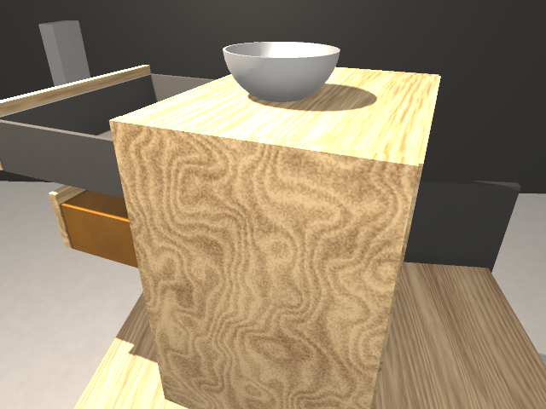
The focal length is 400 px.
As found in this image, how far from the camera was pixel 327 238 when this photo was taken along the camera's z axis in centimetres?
38.8

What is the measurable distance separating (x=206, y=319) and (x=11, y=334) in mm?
1995

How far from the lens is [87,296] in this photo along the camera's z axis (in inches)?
88.63

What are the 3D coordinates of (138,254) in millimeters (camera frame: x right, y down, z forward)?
(-174, 65, 512)

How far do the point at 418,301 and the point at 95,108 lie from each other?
75.9cm

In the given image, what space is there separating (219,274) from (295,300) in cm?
9.6

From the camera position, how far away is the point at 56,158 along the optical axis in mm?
529

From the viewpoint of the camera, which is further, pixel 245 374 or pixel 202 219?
pixel 245 374

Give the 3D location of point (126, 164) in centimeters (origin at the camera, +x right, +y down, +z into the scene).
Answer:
(-16.6, -4.5, 44.8)

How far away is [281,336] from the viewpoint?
1.566 feet

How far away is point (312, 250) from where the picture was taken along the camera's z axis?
0.402m

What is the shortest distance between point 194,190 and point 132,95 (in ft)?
1.531

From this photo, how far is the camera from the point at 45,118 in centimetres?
62.7

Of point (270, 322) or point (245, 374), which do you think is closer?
point (270, 322)

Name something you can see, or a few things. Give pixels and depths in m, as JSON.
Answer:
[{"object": "bowl", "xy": [281, 72], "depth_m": 0.446}]

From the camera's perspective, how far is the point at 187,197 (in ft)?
1.427

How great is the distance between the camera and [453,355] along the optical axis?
0.736 meters

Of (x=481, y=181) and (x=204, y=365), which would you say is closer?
(x=204, y=365)
